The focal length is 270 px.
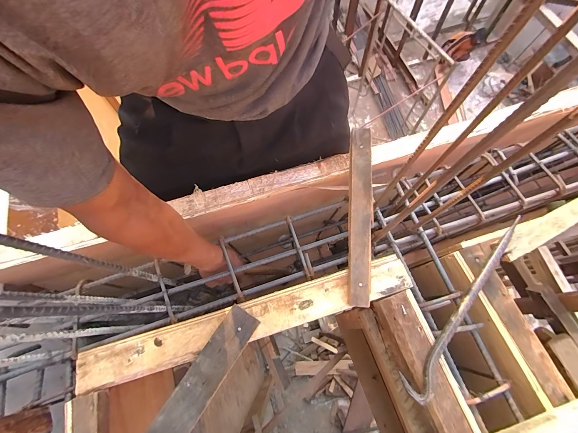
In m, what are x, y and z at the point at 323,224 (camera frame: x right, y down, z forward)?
(0.112, 0.026, 0.861)

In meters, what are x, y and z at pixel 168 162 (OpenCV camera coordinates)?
(-0.216, -0.098, 0.482)

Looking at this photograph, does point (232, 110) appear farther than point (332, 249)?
No

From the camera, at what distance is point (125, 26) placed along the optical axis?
0.170 meters

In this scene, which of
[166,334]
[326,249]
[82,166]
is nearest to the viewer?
[82,166]

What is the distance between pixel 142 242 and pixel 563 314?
1154mm

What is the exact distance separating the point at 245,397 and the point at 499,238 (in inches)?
85.54

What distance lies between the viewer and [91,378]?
0.440 metres

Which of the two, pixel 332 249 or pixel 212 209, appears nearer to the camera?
pixel 212 209

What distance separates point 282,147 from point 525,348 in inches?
21.61

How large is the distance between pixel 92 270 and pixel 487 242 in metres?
0.916

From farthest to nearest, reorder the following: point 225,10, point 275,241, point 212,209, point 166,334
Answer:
point 275,241
point 212,209
point 166,334
point 225,10

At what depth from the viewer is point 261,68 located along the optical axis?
0.292 meters

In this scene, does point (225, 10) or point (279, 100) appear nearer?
point (225, 10)

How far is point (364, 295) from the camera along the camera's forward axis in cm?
46.7

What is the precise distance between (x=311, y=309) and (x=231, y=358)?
0.513ft

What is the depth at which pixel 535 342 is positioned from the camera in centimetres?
45.3

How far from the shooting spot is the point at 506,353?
46.3 centimetres

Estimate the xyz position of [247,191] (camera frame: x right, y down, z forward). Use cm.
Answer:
(-8.7, -5.2, 56.1)

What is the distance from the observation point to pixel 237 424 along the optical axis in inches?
67.23

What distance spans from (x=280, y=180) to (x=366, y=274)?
254mm

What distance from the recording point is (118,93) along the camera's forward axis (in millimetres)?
223

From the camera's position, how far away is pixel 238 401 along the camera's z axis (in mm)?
1931
